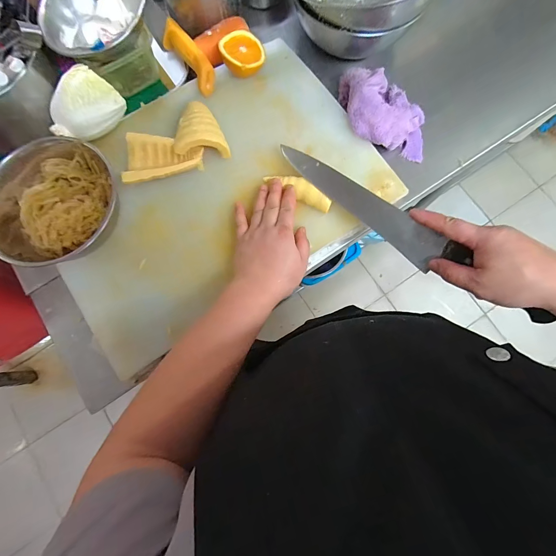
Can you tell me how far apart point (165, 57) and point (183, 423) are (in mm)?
575

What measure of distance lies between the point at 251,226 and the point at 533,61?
0.65m

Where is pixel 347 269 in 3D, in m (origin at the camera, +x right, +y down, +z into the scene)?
(0.295, -0.034, 1.296)

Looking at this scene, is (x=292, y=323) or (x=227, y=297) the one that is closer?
(x=227, y=297)

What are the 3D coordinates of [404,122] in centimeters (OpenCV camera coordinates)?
(19.2, -23.6, 46.1)

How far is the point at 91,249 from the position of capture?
0.42 metres

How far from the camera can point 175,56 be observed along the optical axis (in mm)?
518

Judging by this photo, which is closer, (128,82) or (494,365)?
(494,365)

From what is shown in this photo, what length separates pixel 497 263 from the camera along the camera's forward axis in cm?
30.4

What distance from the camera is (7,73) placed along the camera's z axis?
1.215 feet

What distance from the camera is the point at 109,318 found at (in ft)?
1.37

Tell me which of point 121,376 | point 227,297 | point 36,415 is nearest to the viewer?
point 227,297

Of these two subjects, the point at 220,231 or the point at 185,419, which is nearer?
the point at 185,419

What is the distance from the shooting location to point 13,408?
112.2 cm

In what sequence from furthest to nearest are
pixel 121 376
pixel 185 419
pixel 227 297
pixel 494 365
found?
1. pixel 121 376
2. pixel 227 297
3. pixel 185 419
4. pixel 494 365

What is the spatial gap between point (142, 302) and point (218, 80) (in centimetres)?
36.3

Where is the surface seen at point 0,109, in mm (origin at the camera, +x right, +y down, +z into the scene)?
(-389, -236, 425)

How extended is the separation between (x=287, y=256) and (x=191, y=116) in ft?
0.84

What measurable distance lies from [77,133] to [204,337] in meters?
0.37

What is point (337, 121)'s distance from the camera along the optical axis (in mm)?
478

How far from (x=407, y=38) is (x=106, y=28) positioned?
745 millimetres

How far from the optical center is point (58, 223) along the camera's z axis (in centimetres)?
37.6

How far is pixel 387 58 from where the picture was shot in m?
0.60
